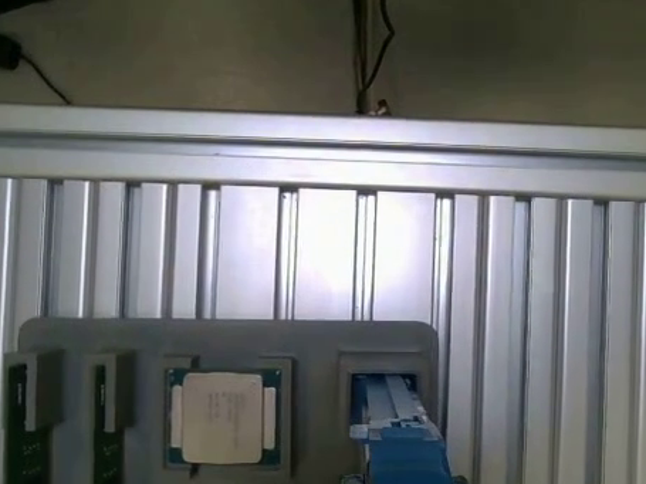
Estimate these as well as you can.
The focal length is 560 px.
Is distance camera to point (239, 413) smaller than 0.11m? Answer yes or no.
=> No
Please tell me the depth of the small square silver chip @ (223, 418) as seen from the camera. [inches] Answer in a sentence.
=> Along the camera's viewing axis, the small square silver chip @ (223, 418) is 10.1in out.
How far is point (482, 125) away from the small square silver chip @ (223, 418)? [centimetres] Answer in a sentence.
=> distance from point (482, 125) to the small square silver chip @ (223, 418) is roughly 19.2cm
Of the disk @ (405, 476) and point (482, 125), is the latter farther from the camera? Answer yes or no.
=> Yes
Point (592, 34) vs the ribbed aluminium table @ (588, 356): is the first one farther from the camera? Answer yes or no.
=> Yes
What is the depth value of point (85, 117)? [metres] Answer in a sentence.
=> The estimated depth of point (85, 117) from the camera is 0.296m.
